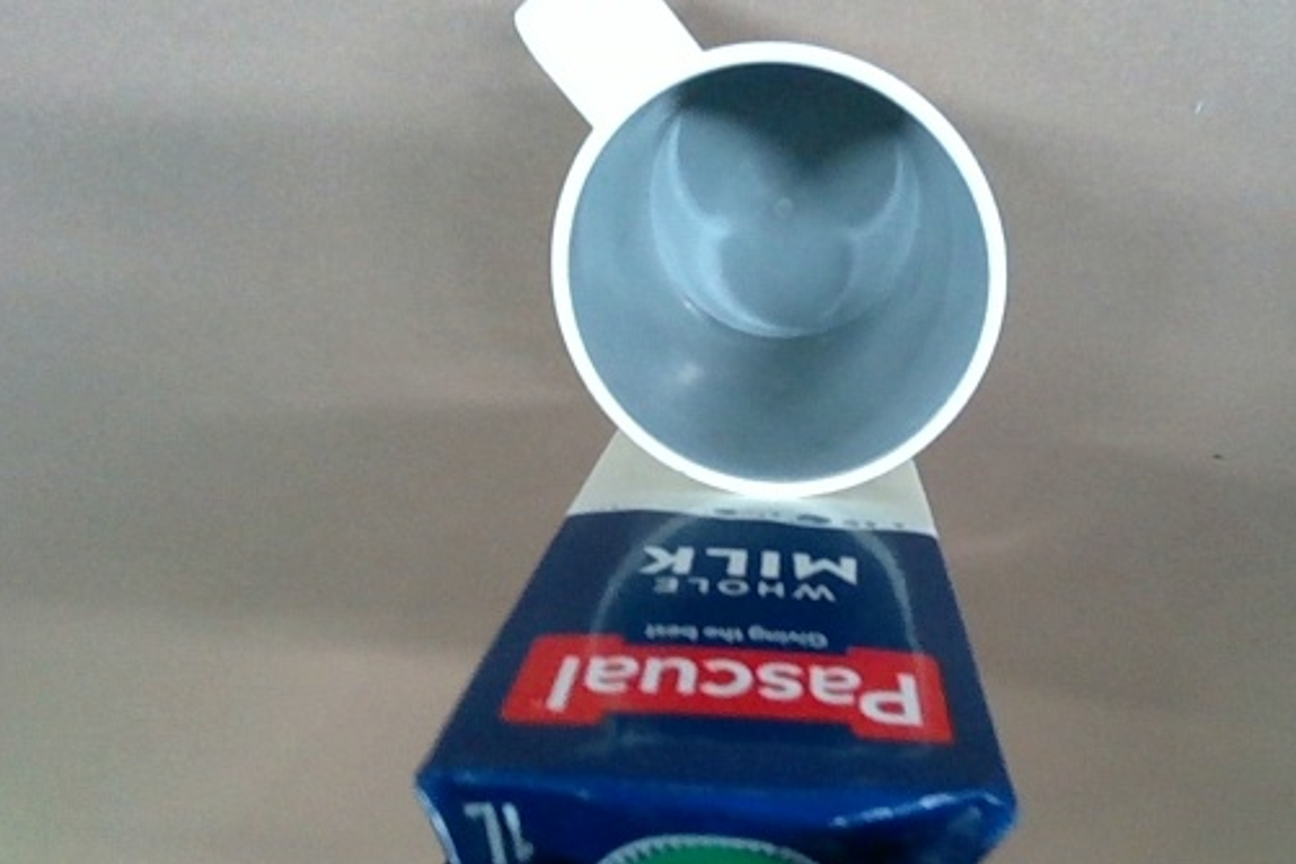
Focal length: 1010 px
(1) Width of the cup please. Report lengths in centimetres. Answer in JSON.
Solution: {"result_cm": 8.1}
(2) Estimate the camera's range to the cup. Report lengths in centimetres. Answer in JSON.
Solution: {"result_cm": 27.3}
